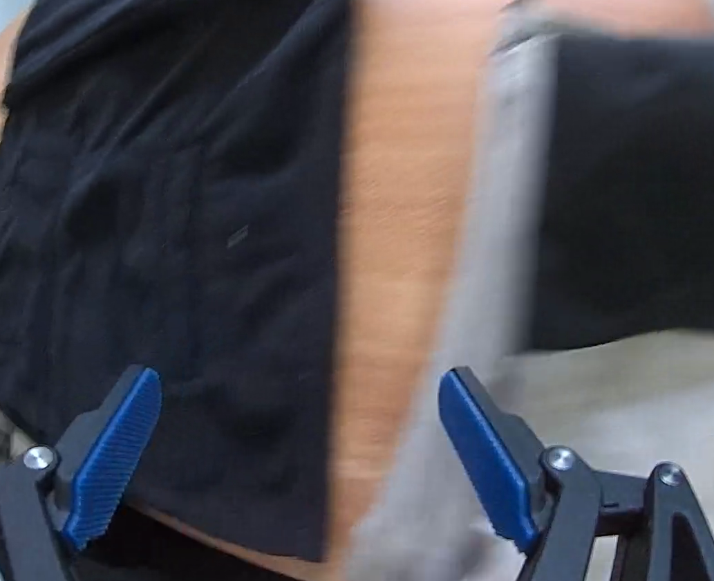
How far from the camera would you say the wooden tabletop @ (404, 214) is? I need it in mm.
235mm.
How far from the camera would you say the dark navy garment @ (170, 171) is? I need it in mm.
279mm.
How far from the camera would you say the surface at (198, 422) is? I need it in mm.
256mm.
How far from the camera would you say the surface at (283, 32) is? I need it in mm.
252mm.
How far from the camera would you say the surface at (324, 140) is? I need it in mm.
249mm.
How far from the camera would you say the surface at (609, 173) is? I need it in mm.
163mm.
